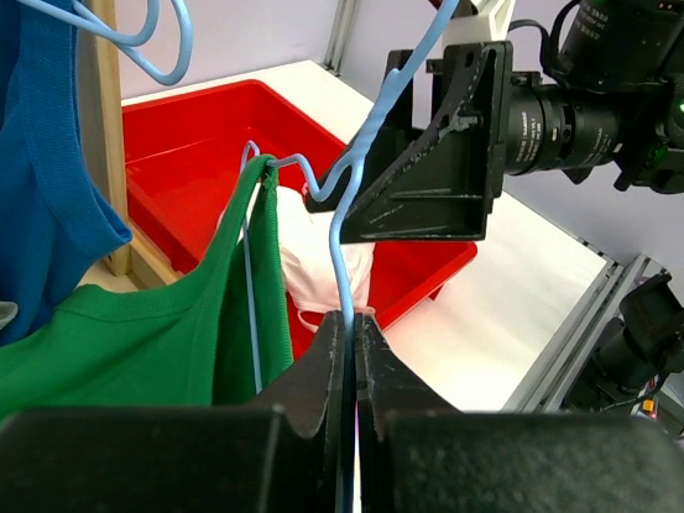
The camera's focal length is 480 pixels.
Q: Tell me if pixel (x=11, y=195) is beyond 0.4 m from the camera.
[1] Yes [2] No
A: [2] No
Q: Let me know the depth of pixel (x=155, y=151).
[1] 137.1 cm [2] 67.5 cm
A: [2] 67.5 cm
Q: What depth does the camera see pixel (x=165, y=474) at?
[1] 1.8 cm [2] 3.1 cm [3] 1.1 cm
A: [2] 3.1 cm
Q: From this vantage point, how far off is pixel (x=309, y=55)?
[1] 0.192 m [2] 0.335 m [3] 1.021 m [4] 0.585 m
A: [3] 1.021 m
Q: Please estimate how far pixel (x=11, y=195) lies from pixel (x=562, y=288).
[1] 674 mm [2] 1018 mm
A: [1] 674 mm
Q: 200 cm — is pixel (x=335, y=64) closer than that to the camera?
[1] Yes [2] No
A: [1] Yes
